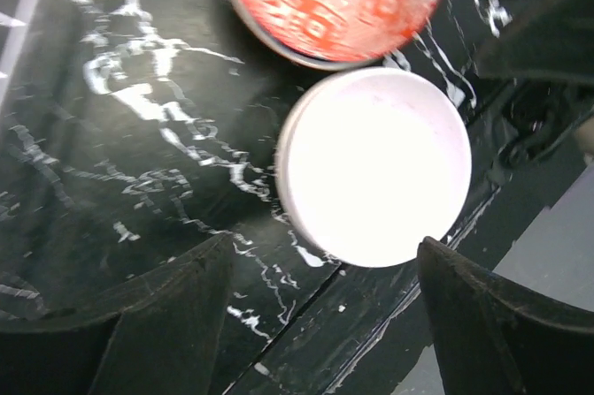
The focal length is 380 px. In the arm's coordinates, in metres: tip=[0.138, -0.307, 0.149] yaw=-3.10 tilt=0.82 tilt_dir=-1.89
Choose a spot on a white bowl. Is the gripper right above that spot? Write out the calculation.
White bowl: at (374, 167)
Going straight down, the gripper lands at: (259, 199)
Offset right in the image ≈ 0.048 m
Offset up in the image ≈ 0.026 m
Image right, in the arm's axes = (cos(yaw), sin(yaw)) = (cos(-3.10), sin(-3.10)) = (-0.999, -0.042)
Image up, in the arm's axes = (-sin(yaw), cos(yaw)) = (0.042, -0.999)
Move = offset right * image right + offset up * image up = 0.048 * (-0.999, -0.042) + 0.026 * (0.042, -0.999) = (-0.047, -0.028) m
Target = tip + move = (0.138, -0.307) + (-0.047, -0.028) = (0.091, -0.335) m
Distance to move = sqrt((-0.047)^2 + (-0.028)^2) = 0.055 m
Lined up (within 0.02 m)? 0.055 >= 0.02, so no
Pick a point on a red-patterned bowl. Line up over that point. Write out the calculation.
Red-patterned bowl: at (334, 18)
Going straight down, the gripper lands at: (259, 199)
Offset right in the image ≈ 0.043 m
Offset up in the image ≈ 0.119 m
Image right, in the arm's axes = (cos(yaw), sin(yaw)) = (cos(-3.10), sin(-3.10)) = (-0.999, -0.042)
Image up, in the arm's axes = (-sin(yaw), cos(yaw)) = (0.042, -0.999)
Move = offset right * image right + offset up * image up = 0.043 * (-0.999, -0.042) + 0.119 * (0.042, -0.999) = (-0.038, -0.121) m
Target = tip + move = (0.138, -0.307) + (-0.038, -0.121) = (0.100, -0.428) m
Distance to move = sqrt((-0.038)^2 + (-0.121)^2) = 0.127 m
Lined up already (within 0.02 m)? 0.127 >= 0.02, so no
